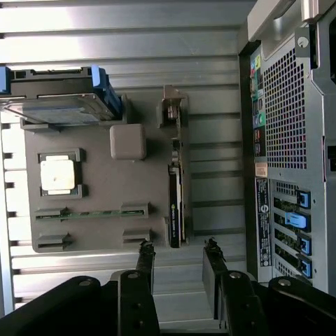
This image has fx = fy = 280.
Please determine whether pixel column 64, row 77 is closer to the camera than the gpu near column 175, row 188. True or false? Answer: True
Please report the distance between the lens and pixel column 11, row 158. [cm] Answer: Around 36.8cm.
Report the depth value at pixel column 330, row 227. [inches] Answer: About 8.4in.
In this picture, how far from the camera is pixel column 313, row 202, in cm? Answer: The camera is 22.9cm from pixel column 313, row 202.
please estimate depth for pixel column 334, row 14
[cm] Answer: Roughly 22.5cm.
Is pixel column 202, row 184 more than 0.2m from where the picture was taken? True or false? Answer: True
